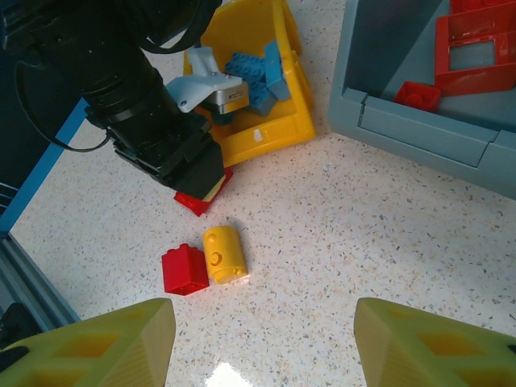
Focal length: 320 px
[request] in the photo, which way should the gripper shift sideways to get in line with the deep grey plastic bin at pixel x=466, y=141?
[A] right
[B] left
[reply] [A] right
[request] farther from the fingertips — the small yellow bin at pixel x=244, y=24 or the yellow rounded brick at pixel x=226, y=265?
[A] the small yellow bin
[B] the yellow rounded brick
[reply] [A] the small yellow bin
[request] would the deep grey plastic bin at pixel x=466, y=141 travel farther from the camera or closer to it on its way to the small yellow bin at pixel x=244, y=24?
[A] farther
[B] closer
[reply] [A] farther
[request] gripper needs to back off from the deep grey plastic bin at pixel x=466, y=141 — up or down in the frame?
[A] up
[B] down
[reply] [B] down
